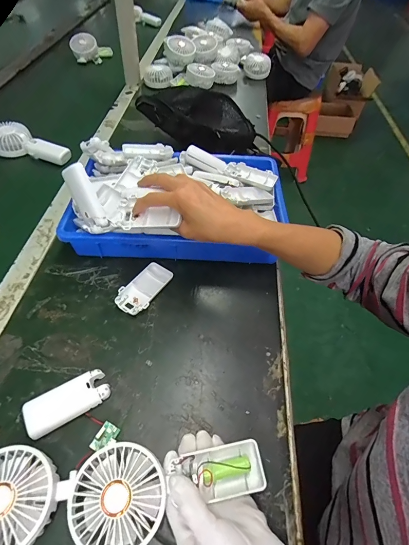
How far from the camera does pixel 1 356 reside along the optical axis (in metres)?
0.395

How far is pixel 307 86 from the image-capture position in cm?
166.8

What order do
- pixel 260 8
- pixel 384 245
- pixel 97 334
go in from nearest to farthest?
pixel 384 245 → pixel 97 334 → pixel 260 8

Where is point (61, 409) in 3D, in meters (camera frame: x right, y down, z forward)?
(-0.168, 0.162, 0.349)

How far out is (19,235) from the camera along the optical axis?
0.666m

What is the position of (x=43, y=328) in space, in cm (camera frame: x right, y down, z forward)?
(-23.1, 8.0, 42.6)

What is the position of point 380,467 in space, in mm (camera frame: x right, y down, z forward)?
(148, 164, 250)

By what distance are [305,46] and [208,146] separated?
4.125 feet

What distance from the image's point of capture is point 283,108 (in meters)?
1.743

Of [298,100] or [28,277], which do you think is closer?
[28,277]

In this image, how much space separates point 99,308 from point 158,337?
103mm

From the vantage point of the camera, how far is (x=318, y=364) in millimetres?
1172

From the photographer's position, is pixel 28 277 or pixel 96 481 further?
pixel 28 277

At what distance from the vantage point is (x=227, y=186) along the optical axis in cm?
51.3

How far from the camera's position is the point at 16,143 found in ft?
2.263

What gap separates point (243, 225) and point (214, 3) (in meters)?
2.244

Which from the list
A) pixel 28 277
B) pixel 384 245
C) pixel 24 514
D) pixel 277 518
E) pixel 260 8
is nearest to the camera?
pixel 24 514

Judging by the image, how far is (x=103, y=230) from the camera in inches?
17.45

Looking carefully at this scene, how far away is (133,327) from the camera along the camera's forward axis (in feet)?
1.417

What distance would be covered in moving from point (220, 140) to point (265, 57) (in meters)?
0.639

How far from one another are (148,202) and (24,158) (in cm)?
52.8

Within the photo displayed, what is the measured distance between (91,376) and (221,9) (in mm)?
2092
